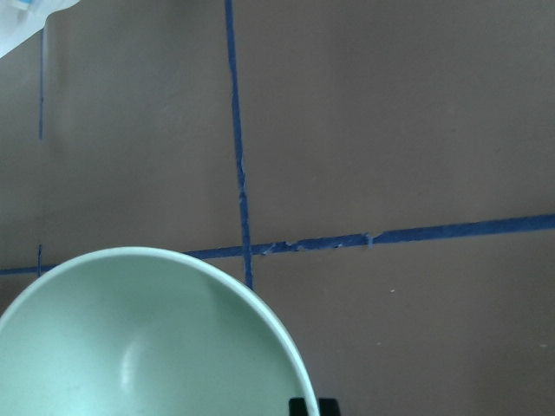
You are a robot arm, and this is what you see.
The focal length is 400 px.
Comparing how far the spot at pixel (85, 211) and the spot at pixel (452, 88) are from the camera, the farther is the spot at pixel (85, 211).
The estimated depth of the spot at pixel (470, 152) from the camera is 29 cm.
The image puts the spot at pixel (512, 179) at a depth of 28 cm.
The range from the camera to the spot at pixel (94, 321) is 19 cm.
The image puts the spot at pixel (117, 263) at a depth of 18 cm.
The segment joining the spot at pixel (470, 152) and the spot at pixel (94, 321) has a length of 27 cm.
Along the camera's viewing axis, the spot at pixel (115, 367) is 19 cm out.
